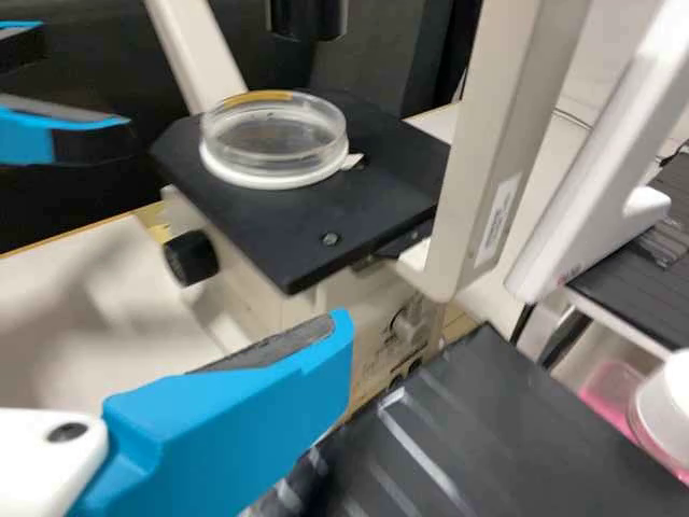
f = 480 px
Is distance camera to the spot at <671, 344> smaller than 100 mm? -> No.
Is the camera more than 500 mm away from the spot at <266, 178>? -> No.
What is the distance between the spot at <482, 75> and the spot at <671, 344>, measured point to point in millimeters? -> 189 mm.
